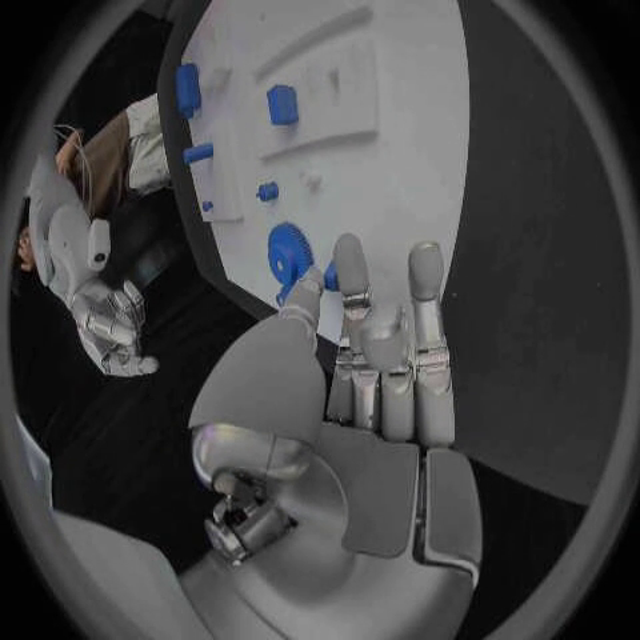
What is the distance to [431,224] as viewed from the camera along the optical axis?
9.5 centimetres

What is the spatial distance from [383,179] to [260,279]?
0.694 ft

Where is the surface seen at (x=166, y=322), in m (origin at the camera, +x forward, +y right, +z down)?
(1.140, -1.245, 0.008)

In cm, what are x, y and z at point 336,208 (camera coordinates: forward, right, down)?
(13.0, 1.1, -6.9)

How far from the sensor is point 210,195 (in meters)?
0.222

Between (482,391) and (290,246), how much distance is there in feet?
0.678

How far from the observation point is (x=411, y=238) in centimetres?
10.7

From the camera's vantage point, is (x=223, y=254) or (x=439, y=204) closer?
(x=439, y=204)

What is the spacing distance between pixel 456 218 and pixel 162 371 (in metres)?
1.248

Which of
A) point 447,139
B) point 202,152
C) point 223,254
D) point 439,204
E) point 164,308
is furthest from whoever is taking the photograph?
point 164,308

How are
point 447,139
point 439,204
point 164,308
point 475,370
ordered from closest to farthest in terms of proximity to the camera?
point 447,139, point 439,204, point 475,370, point 164,308

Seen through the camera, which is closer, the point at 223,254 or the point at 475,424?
the point at 475,424

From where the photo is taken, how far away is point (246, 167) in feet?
0.542

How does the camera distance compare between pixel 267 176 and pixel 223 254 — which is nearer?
pixel 267 176

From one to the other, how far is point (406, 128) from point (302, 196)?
0.094 meters

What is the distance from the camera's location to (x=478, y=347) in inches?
4.35

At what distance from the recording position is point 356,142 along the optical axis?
3.75 inches

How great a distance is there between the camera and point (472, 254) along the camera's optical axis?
0.089 metres

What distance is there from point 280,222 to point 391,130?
5.01 inches

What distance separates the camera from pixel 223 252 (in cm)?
31.8

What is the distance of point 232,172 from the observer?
17.6 centimetres

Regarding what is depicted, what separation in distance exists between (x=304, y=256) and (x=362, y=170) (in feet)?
0.261

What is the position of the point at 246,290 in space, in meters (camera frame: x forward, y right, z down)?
(0.324, -0.143, -0.046)
